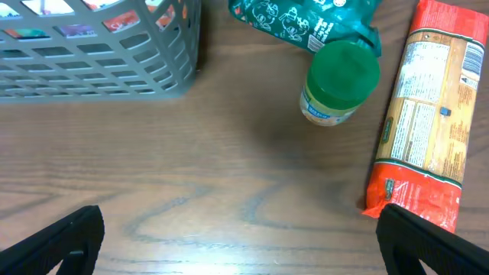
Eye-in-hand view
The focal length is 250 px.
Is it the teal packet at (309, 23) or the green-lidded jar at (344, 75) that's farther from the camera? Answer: the teal packet
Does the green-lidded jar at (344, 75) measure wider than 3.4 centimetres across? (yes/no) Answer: yes
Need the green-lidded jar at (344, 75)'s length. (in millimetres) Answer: 95 millimetres
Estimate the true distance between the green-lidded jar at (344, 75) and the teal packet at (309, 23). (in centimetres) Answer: 8.6 centimetres
